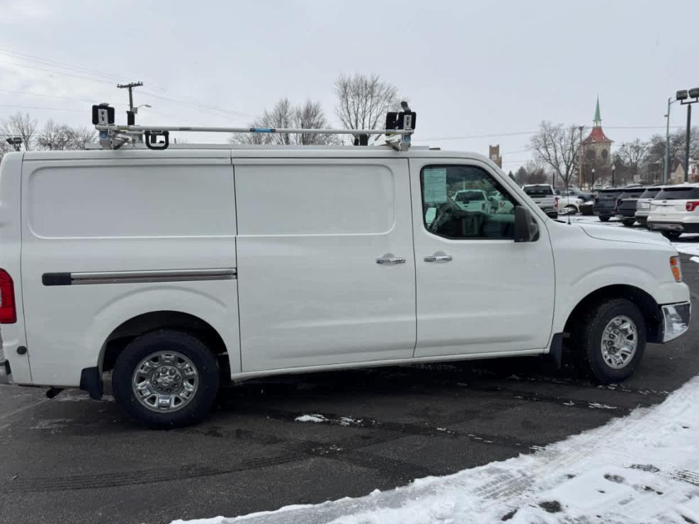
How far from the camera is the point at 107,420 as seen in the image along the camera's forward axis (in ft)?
15.4

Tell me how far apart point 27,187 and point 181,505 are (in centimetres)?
249

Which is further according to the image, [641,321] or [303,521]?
[641,321]

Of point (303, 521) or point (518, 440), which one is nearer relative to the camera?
point (303, 521)

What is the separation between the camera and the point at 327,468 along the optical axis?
375 cm

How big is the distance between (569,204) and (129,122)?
37868 mm

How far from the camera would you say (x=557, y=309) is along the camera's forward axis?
496cm

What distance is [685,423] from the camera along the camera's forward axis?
424 centimetres

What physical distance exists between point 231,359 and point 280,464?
3.15ft

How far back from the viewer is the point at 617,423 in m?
4.33

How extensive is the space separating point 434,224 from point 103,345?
2737 mm

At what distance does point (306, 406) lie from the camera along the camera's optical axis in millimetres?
4903

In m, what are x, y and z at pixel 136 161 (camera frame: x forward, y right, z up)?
(4.22, -1.58, 0.74)

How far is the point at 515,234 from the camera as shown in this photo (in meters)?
4.74

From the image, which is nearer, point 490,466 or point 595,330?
point 490,466

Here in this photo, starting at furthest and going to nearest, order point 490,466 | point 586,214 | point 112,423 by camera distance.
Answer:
1. point 586,214
2. point 112,423
3. point 490,466

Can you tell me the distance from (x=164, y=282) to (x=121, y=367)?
0.71 metres

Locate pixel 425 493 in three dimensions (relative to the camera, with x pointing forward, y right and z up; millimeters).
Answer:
(3357, 451, -1367)

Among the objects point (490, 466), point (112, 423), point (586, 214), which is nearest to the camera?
point (490, 466)

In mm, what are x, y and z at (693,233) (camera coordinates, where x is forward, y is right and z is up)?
(18276, 11095, 926)

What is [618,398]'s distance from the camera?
488 cm

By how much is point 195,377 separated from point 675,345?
17.7 ft

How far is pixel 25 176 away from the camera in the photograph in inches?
161
